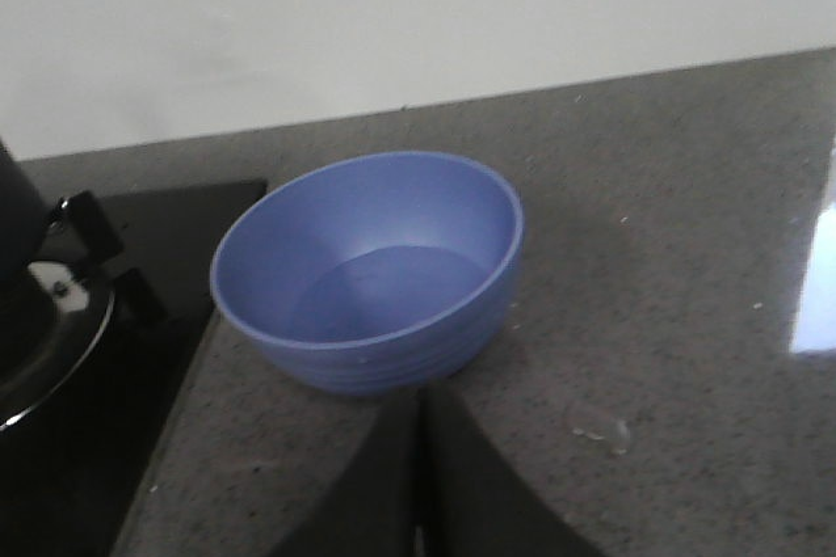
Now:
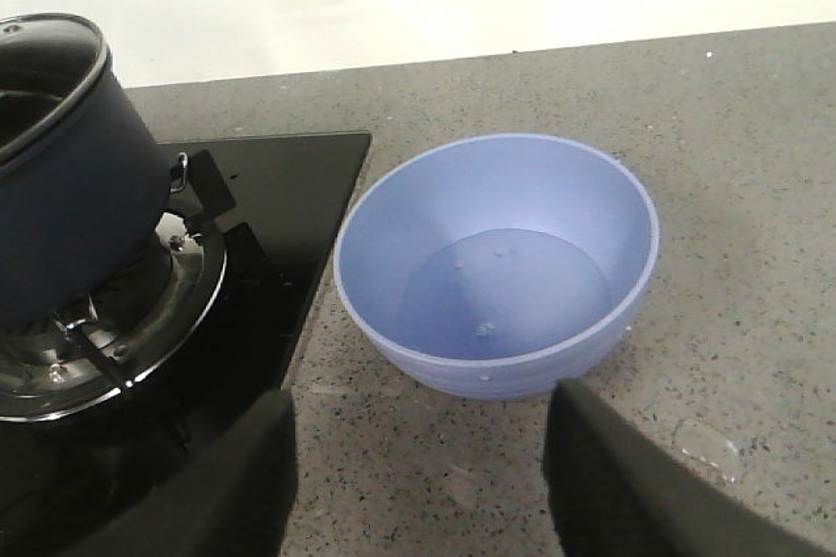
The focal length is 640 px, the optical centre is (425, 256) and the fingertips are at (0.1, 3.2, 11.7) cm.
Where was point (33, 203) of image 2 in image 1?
out of view
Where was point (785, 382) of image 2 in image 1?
[663, 358]
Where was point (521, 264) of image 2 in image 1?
[410, 273]
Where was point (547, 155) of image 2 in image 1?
[423, 169]
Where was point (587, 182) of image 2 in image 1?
[460, 190]
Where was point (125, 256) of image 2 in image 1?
out of view
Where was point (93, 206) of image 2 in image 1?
out of view
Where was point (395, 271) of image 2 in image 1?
[284, 288]
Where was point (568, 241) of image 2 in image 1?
[452, 250]
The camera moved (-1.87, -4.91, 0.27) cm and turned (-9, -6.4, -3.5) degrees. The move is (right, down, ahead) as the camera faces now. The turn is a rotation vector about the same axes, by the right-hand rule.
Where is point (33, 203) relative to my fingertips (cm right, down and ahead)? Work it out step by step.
Match in image 1: out of view, so can't triangulate
Estimated depth: about 28.7 cm
Right of the camera: about -17.3 cm
Down from the camera: about -2.3 cm
From the fingertips = (right, down, depth) - fingertips = (-17.3, -2.3, 28.7) - (0.1, 3.2, 11.7) = (-17.4, -5.5, 17.0) cm
Between the fingers? no
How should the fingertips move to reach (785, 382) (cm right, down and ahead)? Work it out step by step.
Match in image 1: (663, 358)
Lens distortion: small
Corrected for the turn = (663, 358) rotated by (9, 6.4, 3.5) degrees = (740, 276)
Disparity in y = 276 - 382 = -106 px
Pixels from centre = 276 - 256 = 20 px
Depth = (focal length * move down - pixels from centre * move ahead) / disparity = (640 * (-4.91) - 20 * 0.27) / (-106) = (-3142.4 - 5.4) / (-106) = -3147.8 / (-106) = 29.7 cm
Right of the camera: about 16.5 cm
Down from the camera: about 5.8 cm
From the fingertips = (right, down, depth) - fingertips = (16.5, 5.8, 29.7) - (0.1, 3.2, 11.7) = (16.4, 2.6, 18.0) cm
Between the fingers? no
